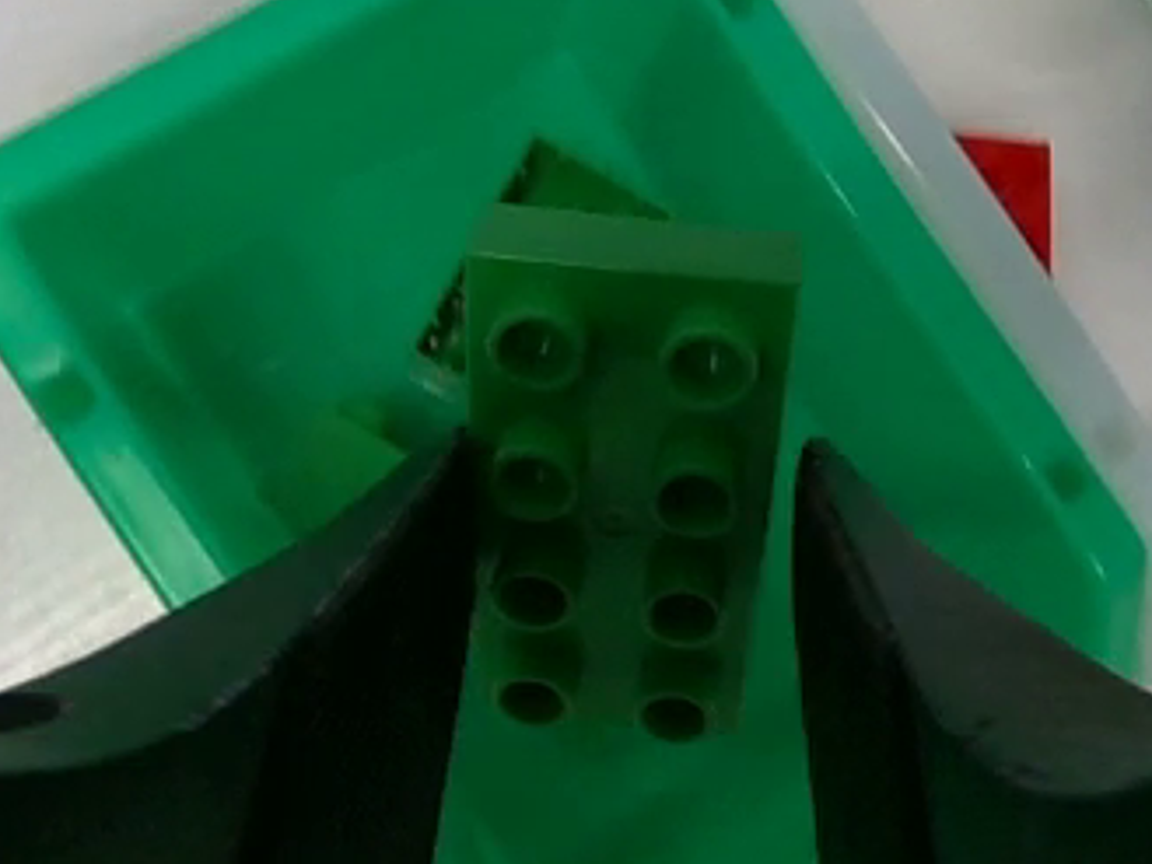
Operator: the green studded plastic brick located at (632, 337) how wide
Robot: around 1.1 in
